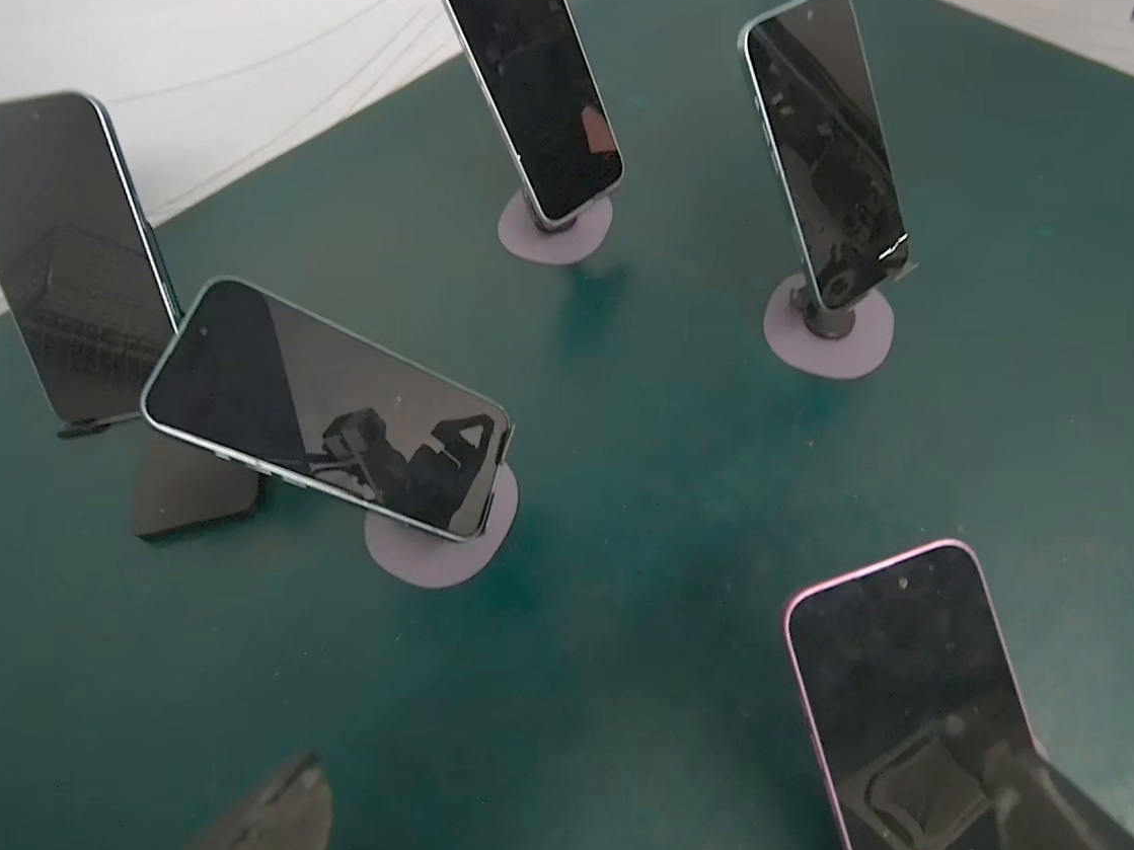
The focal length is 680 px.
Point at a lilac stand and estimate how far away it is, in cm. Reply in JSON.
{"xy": [538, 246], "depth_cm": 49.8}
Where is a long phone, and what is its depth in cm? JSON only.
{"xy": [504, 2], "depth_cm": 39.0}
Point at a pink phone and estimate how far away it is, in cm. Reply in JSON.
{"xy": [903, 669], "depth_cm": 22.2}
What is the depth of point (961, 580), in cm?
22.7
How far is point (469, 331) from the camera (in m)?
0.462
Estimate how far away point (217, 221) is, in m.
0.526
